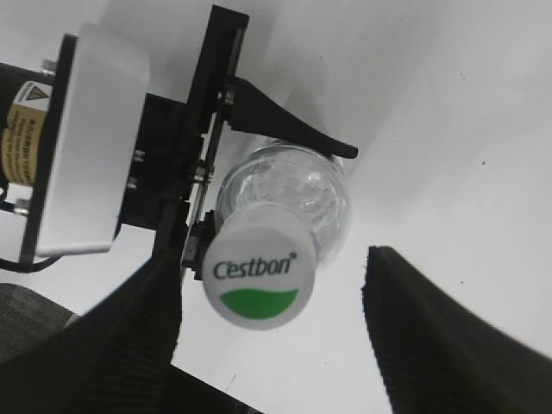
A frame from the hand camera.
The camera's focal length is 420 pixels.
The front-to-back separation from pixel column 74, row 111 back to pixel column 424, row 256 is 16.3 centimetres.
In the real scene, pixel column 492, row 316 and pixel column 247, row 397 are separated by 18.8 centimetres, point to point.
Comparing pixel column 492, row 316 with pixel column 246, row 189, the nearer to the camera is pixel column 246, row 189.
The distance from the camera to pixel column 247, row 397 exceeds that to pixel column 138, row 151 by 15.1 centimetres.
